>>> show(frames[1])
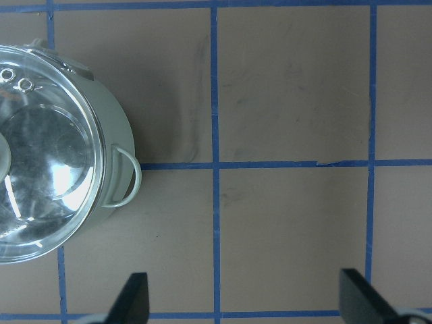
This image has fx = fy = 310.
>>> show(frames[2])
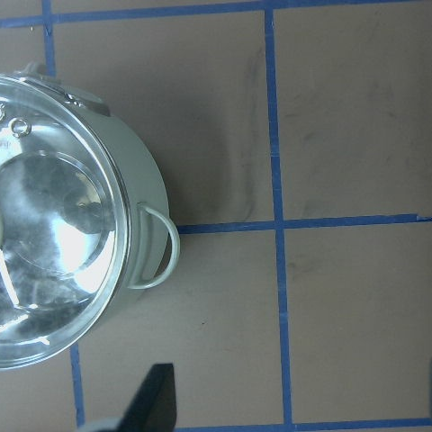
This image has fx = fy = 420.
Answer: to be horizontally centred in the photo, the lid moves right.
